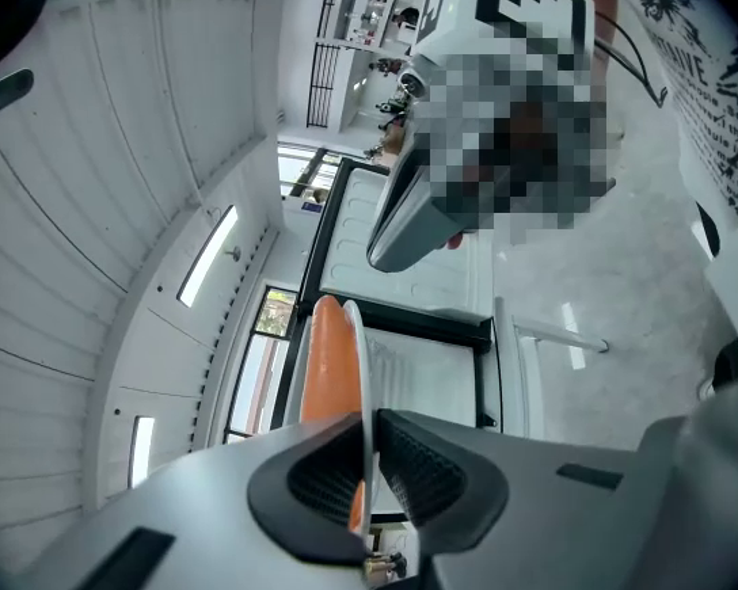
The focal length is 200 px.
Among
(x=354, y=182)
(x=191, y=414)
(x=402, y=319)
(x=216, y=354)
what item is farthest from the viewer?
(x=216, y=354)

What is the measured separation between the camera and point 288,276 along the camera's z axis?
377.8 centimetres

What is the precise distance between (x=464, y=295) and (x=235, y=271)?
11.735 ft

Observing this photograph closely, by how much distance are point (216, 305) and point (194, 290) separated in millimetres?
1219

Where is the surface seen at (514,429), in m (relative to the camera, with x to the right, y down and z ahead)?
(0.337, 0.301, 0.352)

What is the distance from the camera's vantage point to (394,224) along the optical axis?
130 mm

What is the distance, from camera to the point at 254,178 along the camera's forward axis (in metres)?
2.857

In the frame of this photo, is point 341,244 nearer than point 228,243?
Yes

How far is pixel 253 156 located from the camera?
2.569m

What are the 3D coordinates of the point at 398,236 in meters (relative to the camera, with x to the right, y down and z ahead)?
(0.019, -0.037, 0.129)

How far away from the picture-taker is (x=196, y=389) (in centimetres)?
215.1

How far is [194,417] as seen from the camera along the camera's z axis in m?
2.068

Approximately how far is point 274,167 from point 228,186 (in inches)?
43.47

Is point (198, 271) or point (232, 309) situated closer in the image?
point (198, 271)

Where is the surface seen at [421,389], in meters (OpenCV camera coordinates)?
(0.119, 0.213, 0.424)

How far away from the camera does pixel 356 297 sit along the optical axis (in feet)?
1.363

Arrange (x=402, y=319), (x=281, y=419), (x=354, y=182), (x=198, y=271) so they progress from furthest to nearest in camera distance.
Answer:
1. (x=198, y=271)
2. (x=354, y=182)
3. (x=402, y=319)
4. (x=281, y=419)

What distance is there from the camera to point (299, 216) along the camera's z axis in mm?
4534

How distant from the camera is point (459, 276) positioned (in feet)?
1.548

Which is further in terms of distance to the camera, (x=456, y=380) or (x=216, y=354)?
(x=216, y=354)

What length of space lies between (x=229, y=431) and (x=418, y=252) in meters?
3.914

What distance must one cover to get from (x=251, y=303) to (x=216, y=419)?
2008 mm

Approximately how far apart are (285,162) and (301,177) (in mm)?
1139
